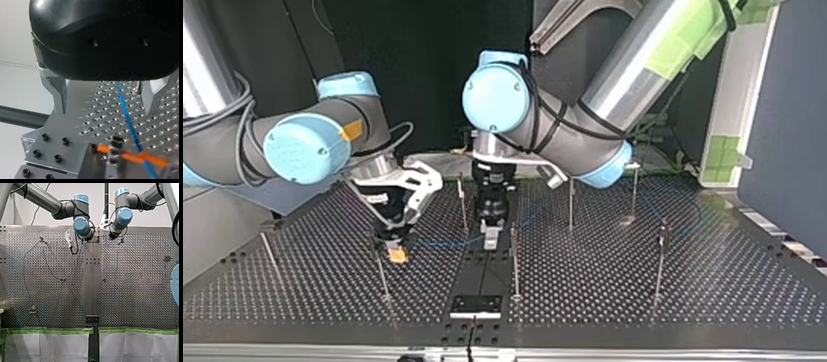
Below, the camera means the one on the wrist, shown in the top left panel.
Along the camera's viewing axis, point x=53, y=140 is 320 mm out.
The 3D distance between point x=4, y=43 and point x=53, y=140 comes to 1511 mm.
Looking through the camera, point x=163, y=126 is about 348 mm away.
The camera's distance to point x=4, y=43 comes out to 1659 mm.
